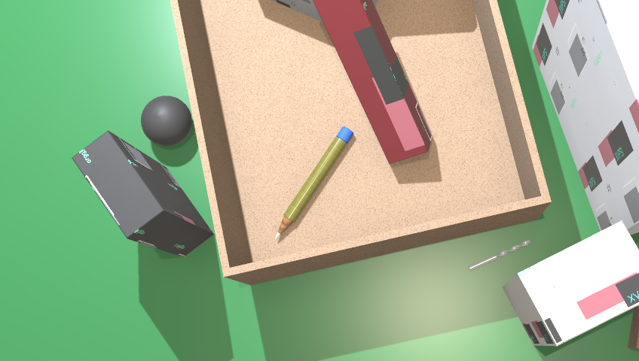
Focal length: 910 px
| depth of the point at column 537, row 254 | 912 millimetres |
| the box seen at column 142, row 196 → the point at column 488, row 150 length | 360 millimetres |
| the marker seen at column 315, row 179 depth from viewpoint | 938 millimetres |
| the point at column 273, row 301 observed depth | 939 millimetres |
